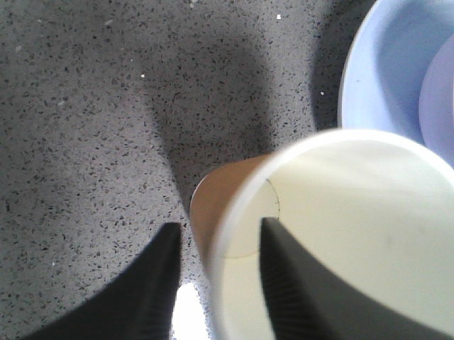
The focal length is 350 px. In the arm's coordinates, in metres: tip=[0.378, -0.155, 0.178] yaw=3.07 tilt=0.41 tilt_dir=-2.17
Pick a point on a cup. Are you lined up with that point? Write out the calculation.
Cup: at (363, 196)
Where the gripper would land: (212, 232)
Error right in the picture: about 0.060 m
Error up in the picture: about 0.013 m
Picture right, in the arm's axes = (cos(yaw), sin(yaw)) = (cos(3.07), sin(3.07)) = (-0.997, 0.072)
Picture up, in the arm's axes = (-sin(yaw), cos(yaw)) = (-0.072, -0.997)
Move = error right * picture right + error up * picture up = 0.060 * (-0.997, 0.072) + 0.013 * (-0.072, -0.997) = (-0.061, -0.009) m
New position = tip + move = (0.378, -0.155) + (-0.061, -0.009) = (0.317, -0.164) m
Distance to move = sqrt((-0.061)^2 + (-0.009)^2) = 0.062 m
Lined up (within 0.02 m)? 0.062 >= 0.02, so no
